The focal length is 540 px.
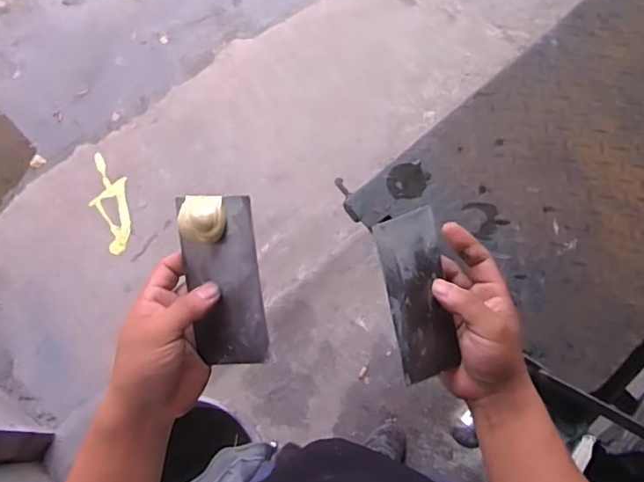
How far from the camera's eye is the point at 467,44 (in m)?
1.846

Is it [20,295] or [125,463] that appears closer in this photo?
[125,463]

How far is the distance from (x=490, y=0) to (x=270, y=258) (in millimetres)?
1245

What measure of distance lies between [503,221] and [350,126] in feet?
3.288

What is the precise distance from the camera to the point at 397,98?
179.0cm

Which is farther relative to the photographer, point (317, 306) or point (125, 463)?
point (317, 306)

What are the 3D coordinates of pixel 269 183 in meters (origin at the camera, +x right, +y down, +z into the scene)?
(-0.164, -0.180, 1.683)

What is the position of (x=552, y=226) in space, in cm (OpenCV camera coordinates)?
(36.3, -2.2, 85.6)

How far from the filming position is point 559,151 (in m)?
0.899

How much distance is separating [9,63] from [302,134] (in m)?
1.201

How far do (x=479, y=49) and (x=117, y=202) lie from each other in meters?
1.299

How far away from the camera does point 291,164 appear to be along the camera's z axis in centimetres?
171.3

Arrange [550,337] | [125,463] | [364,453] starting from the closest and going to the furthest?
[125,463] < [364,453] < [550,337]

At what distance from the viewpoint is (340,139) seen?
1745mm

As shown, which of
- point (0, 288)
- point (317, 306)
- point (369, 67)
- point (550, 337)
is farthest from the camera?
point (369, 67)

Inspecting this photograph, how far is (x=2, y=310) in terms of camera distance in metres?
1.653

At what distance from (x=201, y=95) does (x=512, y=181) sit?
1.335 metres

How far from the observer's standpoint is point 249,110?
1855 millimetres

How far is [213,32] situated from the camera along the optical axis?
6.781 ft

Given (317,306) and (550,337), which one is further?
(317,306)

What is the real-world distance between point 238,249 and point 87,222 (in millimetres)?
1477

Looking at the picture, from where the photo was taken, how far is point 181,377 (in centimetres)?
41.1

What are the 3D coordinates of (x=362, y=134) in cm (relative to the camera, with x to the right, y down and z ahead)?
(12.8, -34.2, 173.8)
